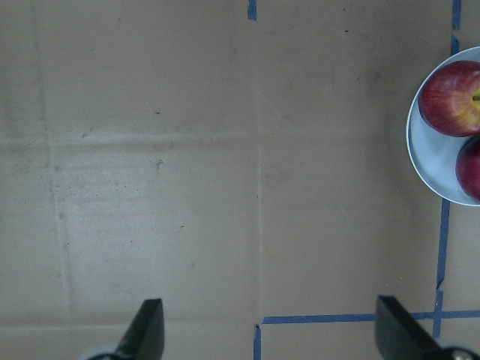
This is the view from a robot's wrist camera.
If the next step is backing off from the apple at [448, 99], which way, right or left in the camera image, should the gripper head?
left
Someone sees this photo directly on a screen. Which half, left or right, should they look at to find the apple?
right
